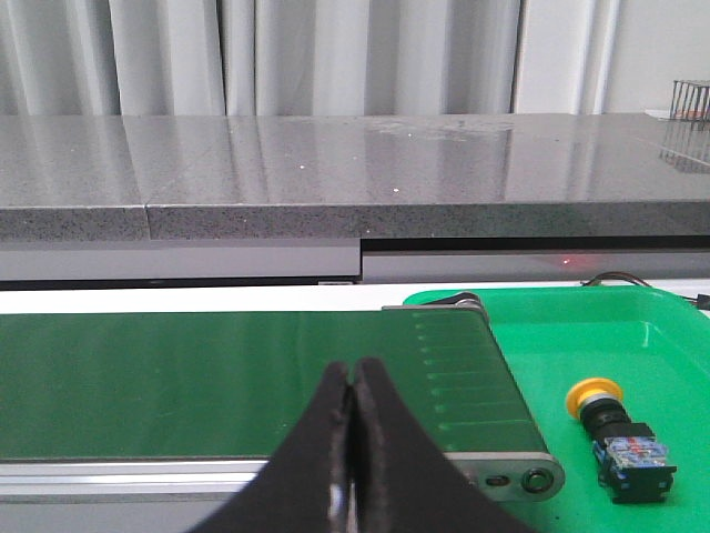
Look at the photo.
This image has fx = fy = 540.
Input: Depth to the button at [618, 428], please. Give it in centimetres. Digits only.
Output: 34.6
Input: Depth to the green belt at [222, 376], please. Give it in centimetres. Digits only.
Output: 33.9
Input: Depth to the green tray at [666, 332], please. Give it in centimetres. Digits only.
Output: 49.8
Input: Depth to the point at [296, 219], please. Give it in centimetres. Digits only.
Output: 57.5
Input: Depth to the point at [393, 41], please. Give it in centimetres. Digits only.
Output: 114.4
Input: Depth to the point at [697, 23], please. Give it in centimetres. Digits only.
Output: 110.8
